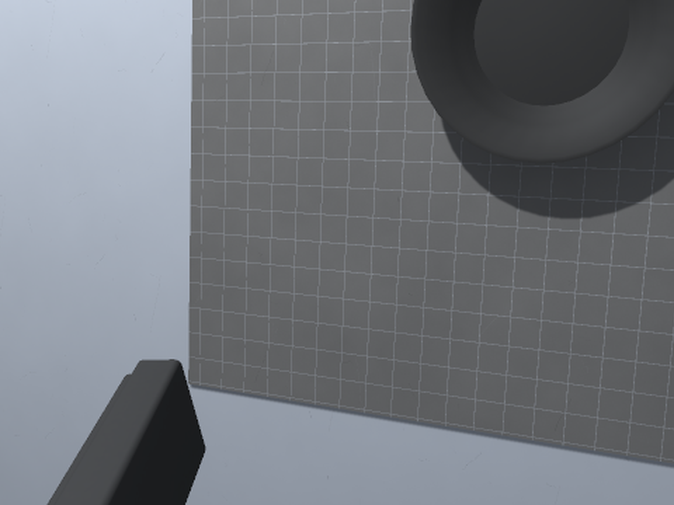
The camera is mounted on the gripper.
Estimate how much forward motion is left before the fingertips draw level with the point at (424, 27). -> 27.9 cm or so.
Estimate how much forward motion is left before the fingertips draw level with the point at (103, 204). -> 31.8 cm or so.
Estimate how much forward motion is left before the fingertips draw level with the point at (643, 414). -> 17.2 cm or so.
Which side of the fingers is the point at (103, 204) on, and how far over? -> My estimate is 23.3 cm left.
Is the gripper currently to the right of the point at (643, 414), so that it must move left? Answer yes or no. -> no
